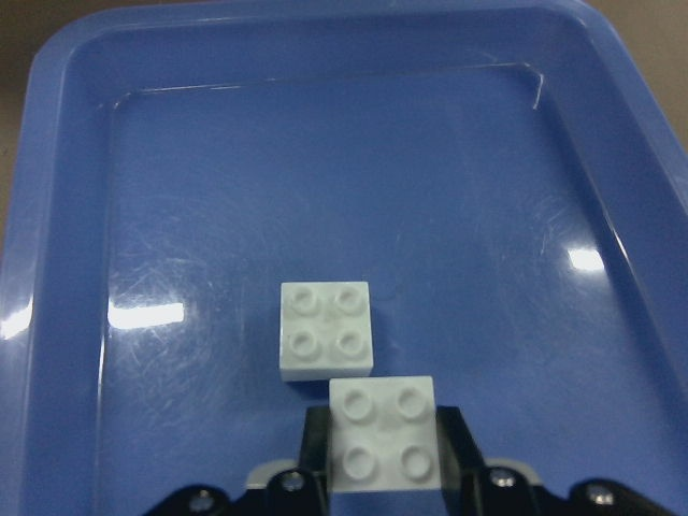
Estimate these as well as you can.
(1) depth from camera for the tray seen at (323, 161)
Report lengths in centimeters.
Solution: around 23.0 centimeters
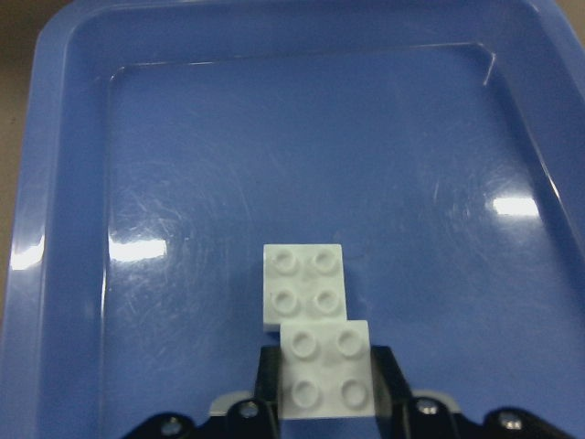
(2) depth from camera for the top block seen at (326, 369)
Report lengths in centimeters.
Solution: around 14.7 centimeters
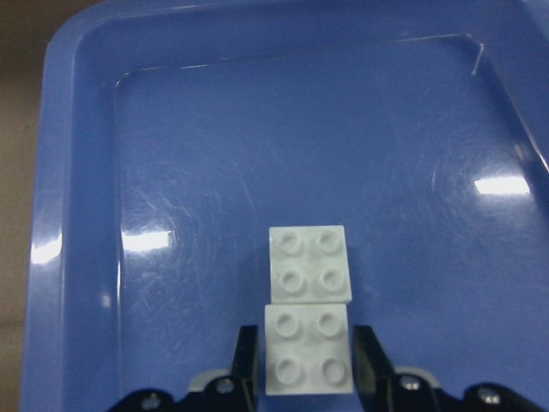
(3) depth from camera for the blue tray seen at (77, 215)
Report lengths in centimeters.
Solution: around 16.8 centimeters
